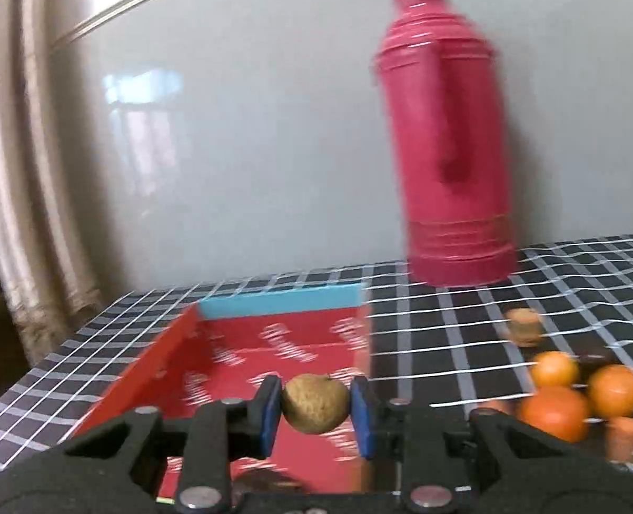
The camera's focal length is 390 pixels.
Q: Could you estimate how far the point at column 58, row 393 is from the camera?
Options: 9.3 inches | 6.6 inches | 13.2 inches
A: 13.2 inches
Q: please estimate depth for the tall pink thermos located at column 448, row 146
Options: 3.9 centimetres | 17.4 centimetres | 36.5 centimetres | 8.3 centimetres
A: 36.5 centimetres
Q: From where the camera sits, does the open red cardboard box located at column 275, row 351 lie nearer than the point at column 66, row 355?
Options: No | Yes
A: Yes
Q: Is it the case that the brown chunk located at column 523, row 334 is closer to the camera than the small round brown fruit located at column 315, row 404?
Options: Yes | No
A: No
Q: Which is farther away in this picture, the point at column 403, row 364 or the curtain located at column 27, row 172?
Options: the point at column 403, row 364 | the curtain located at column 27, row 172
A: the curtain located at column 27, row 172
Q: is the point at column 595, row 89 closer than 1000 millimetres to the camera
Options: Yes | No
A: Yes
